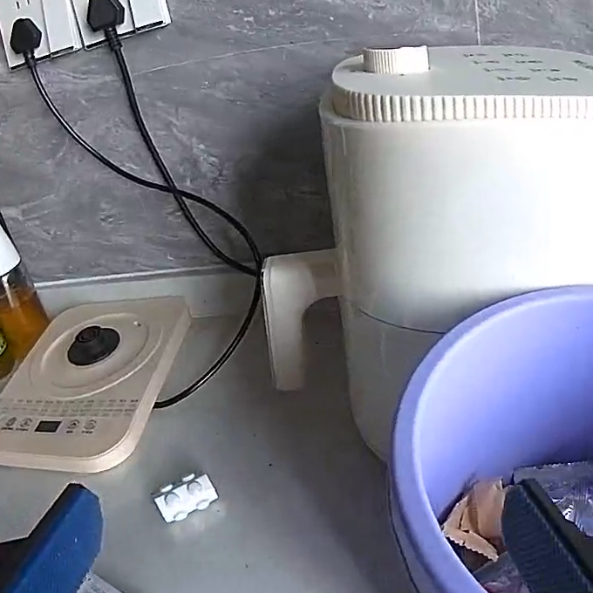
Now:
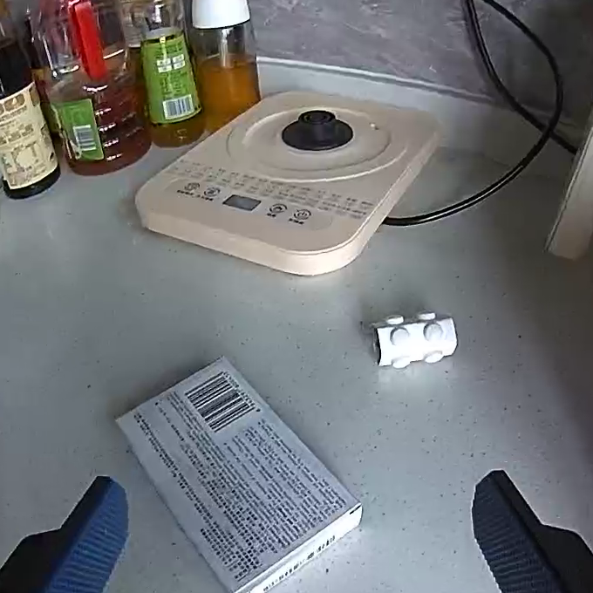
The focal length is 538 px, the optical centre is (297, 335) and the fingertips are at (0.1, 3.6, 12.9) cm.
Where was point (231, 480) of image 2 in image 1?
out of view
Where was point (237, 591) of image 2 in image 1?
out of view
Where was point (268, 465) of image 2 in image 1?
out of view
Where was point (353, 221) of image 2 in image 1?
[126, 418]
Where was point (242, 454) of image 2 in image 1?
out of view
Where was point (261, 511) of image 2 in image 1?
out of view
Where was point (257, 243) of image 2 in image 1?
[65, 458]
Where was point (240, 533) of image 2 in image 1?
out of view
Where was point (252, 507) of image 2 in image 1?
out of view
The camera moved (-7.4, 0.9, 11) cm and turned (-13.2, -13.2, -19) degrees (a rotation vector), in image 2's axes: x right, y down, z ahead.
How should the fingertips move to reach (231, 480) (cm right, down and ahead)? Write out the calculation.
Same point in image 1: out of view, so can't triangulate
Depth ≈ 21.9 cm
Right of the camera ≈ -2.8 cm
Down from the camera ≈ 6.1 cm
Offset = (right, down, depth) - fingertips = (-2.8, 6.1, 21.9) - (0.1, 3.6, 12.9) = (-2.9, 2.5, 9.0) cm
Between the fingers? no
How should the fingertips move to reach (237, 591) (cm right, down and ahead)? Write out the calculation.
Same point in image 1: out of view, so can't triangulate
Depth ≈ 18.7 cm
Right of the camera ≈ -2.3 cm
Down from the camera ≈ 9.8 cm
Offset = (right, down, depth) - fingertips = (-2.3, 9.8, 18.7) - (0.1, 3.6, 12.9) = (-2.4, 6.2, 5.8) cm
Between the fingers? no
